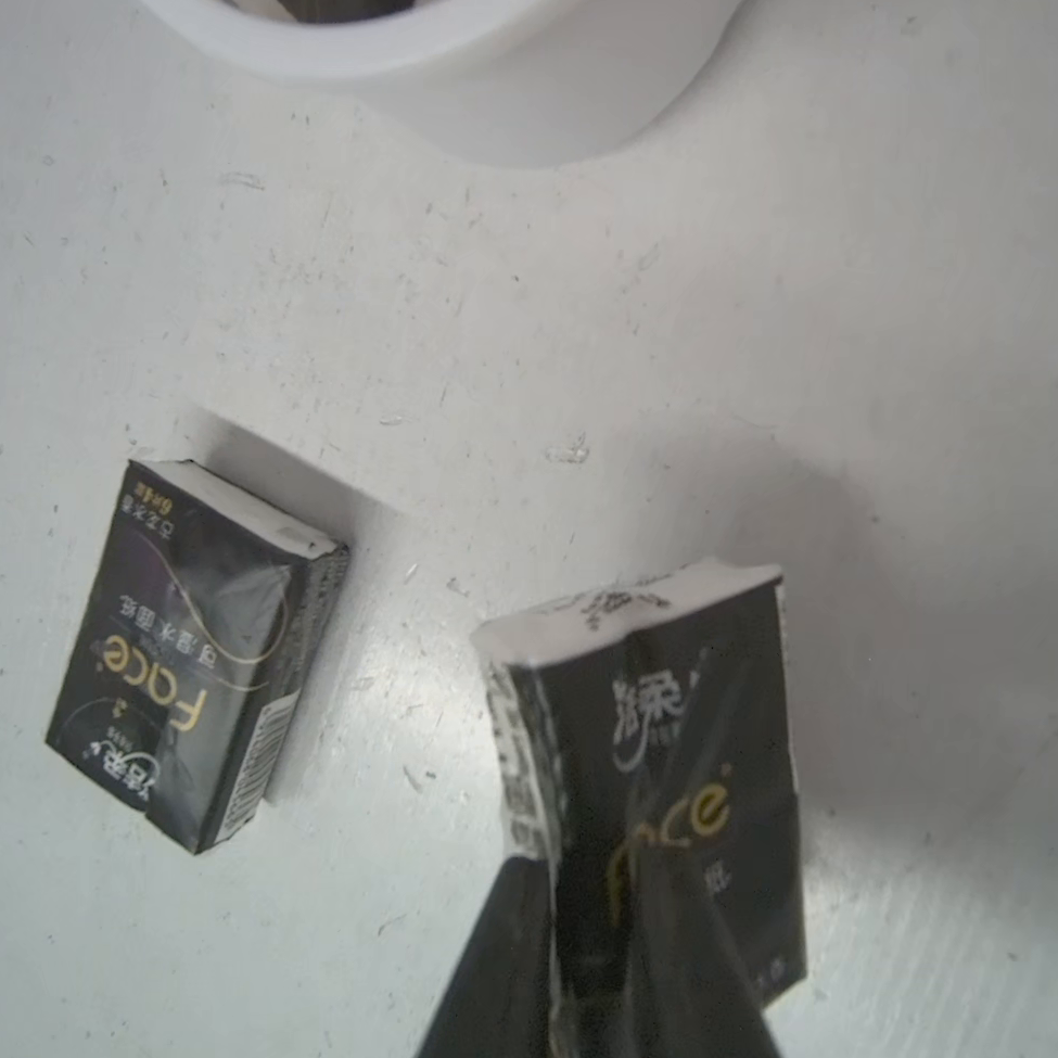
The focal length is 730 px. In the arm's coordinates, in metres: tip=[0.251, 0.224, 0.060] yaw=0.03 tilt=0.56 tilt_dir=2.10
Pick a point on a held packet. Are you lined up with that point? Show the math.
Held packet: at (679, 738)
Spot straight below the gripper: (622, 740)
Offset right in the picture ≈ 0.015 m
Offset up in the picture ≈ 0.018 m
Picture right, in the arm's axes = (cos(yaw), sin(yaw)) = (cos(0.03), sin(0.03)) = (1.000, 0.030)
Picture up, in the arm's axes = (-sin(yaw), cos(yaw)) = (-0.030, 1.000)
Move = offset right × picture right + offset up × picture up = 0.015 × (1.000, 0.030) + 0.018 × (-0.030, 1.000) = (0.014, 0.018) m
New position = tip + move = (0.251, 0.224) + (0.014, 0.018) = (0.265, 0.242) m
Length of the move = √(0.014² + 0.018²) = 0.023 m
Lined up (within 0.02 m)? 0.023 ≥ 0.02, so no
